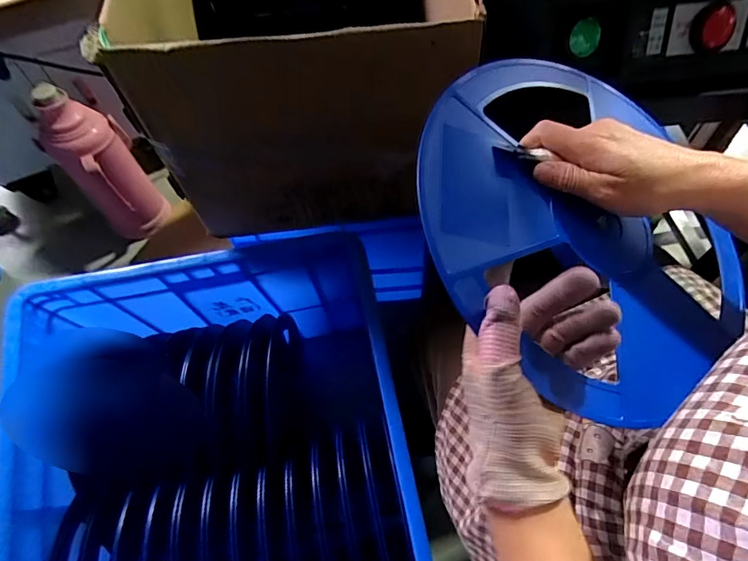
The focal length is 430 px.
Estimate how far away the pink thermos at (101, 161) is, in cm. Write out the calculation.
Edges: (35, 86), (158, 227)
Real size across the view ≈ 47.9 cm
Size in the image = √((158 − 35)² + (227 − 86)²) = 187 px
Depth = focal length × real size / size in the image = 430 × 47.9 / 187 = 110.1 cm
